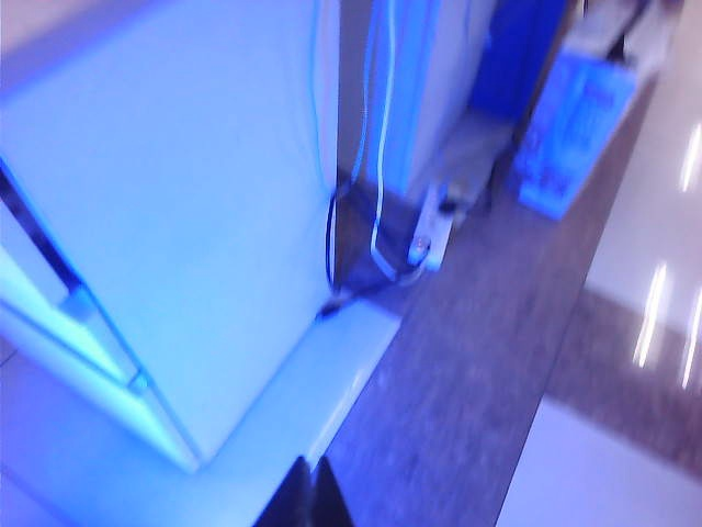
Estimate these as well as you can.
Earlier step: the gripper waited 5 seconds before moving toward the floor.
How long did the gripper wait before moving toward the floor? 5 seconds
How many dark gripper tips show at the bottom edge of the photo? Two tips
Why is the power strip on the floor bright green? The power strip is not bright green; it looks white or pale.
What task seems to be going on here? No clear task is visible; the gripper is empty and pointed toward the floor beside a cabinet with cables nearby.
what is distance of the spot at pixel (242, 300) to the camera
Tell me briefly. The depth of the spot at pixel (242, 300) is 26.7 inches.
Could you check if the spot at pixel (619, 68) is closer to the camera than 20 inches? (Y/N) N.
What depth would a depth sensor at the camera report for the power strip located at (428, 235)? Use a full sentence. The camera sees the power strip located at (428, 235) at a depth of 45.9 inches.
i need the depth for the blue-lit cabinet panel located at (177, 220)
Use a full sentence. Seen from the camera, the blue-lit cabinet panel located at (177, 220) lies at a depth of 18.5 inches.
